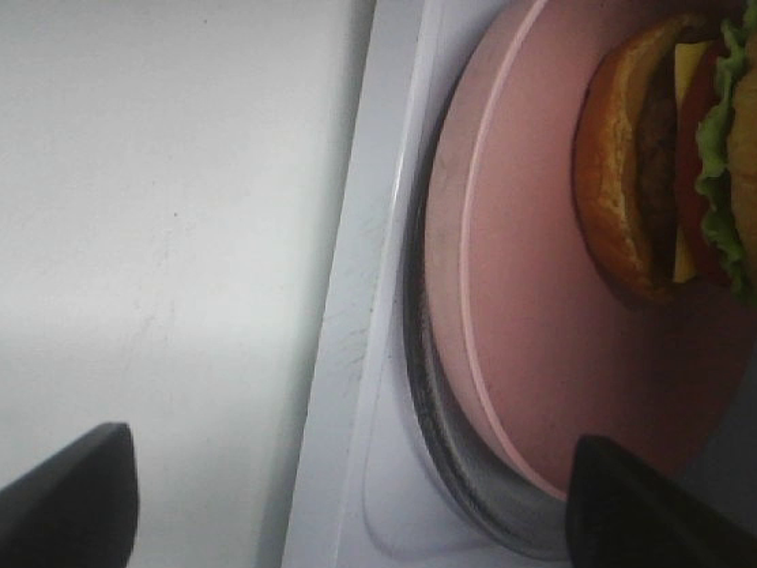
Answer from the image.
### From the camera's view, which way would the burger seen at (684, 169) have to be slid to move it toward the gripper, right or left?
left

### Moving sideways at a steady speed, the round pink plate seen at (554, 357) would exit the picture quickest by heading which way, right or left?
right

